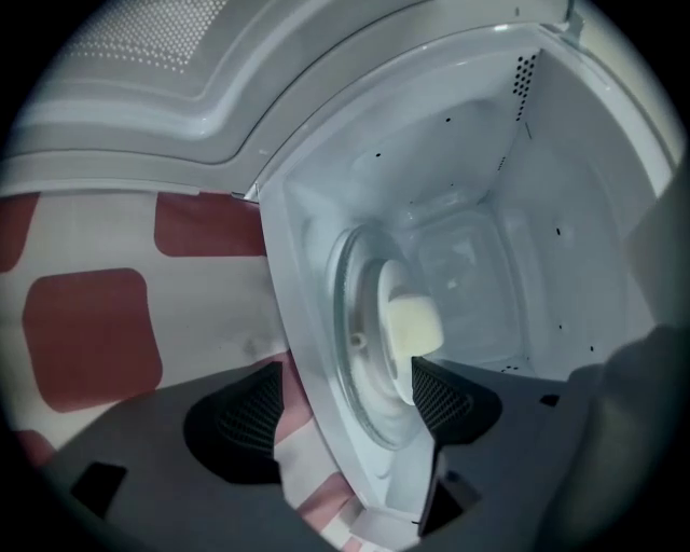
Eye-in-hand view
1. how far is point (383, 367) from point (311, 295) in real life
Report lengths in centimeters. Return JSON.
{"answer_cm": 7.9}
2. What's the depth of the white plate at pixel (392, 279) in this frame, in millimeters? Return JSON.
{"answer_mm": 159}
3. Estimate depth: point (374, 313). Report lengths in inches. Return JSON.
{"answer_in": 4.9}
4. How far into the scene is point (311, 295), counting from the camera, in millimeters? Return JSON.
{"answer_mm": 91}
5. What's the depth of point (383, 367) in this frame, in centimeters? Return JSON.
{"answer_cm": 11.4}
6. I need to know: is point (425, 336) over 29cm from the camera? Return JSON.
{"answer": false}
